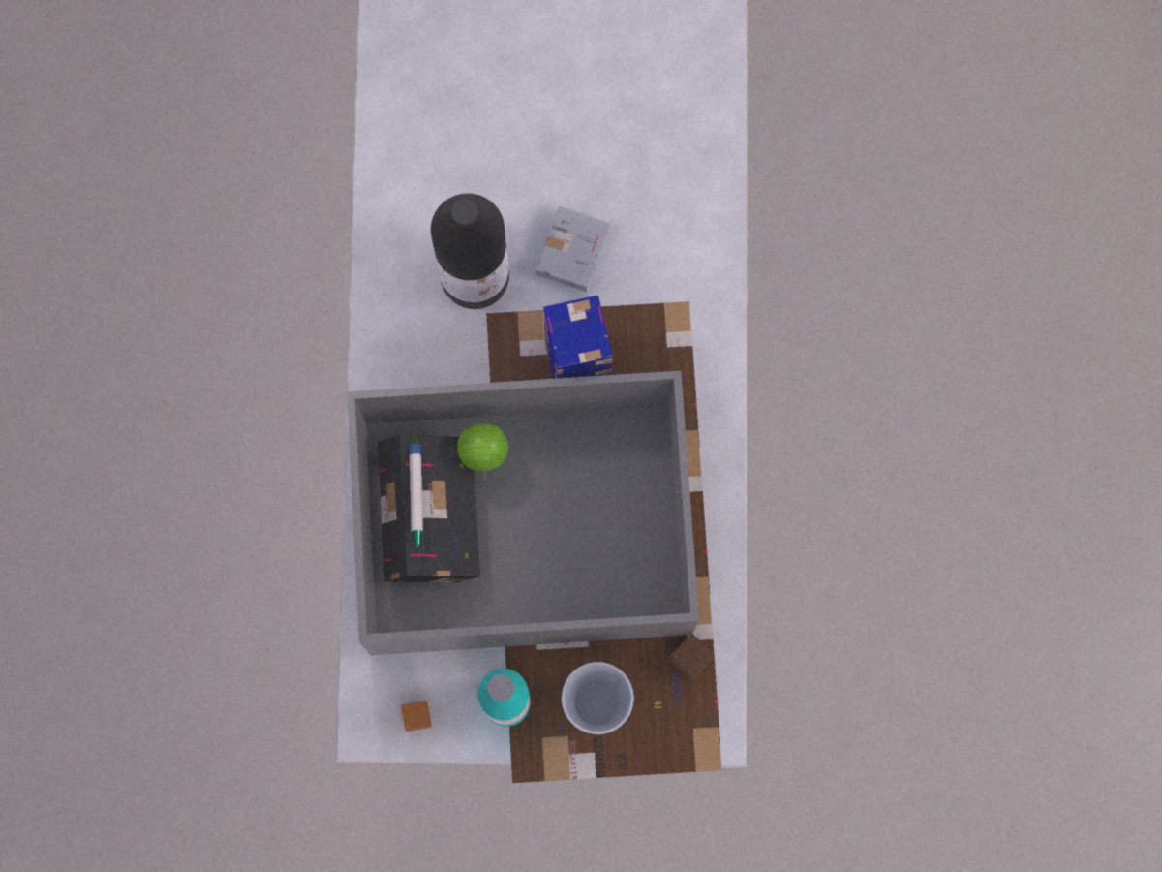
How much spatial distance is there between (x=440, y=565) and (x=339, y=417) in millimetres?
1000

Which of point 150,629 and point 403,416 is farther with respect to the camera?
point 150,629

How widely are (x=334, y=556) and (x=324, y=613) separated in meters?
0.09

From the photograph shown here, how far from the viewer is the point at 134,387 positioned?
405.1 centimetres

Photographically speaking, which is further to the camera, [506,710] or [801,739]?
[801,739]

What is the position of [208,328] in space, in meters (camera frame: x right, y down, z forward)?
(-0.596, -0.171, 4.068)

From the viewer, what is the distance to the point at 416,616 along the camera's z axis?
315.2cm

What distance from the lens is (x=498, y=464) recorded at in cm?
310.2

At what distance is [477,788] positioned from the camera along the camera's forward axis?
12.936 ft

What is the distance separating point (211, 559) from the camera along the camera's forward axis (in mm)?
4004

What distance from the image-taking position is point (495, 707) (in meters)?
2.97

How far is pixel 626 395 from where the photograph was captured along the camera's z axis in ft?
10.24

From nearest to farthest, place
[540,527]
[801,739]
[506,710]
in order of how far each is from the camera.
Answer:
[506,710] → [540,527] → [801,739]

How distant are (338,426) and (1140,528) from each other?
1281mm

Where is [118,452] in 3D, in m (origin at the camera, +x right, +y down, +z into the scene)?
(-0.734, 0.027, 4.033)

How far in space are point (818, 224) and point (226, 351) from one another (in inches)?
38.37

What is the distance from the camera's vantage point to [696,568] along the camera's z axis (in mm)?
3167

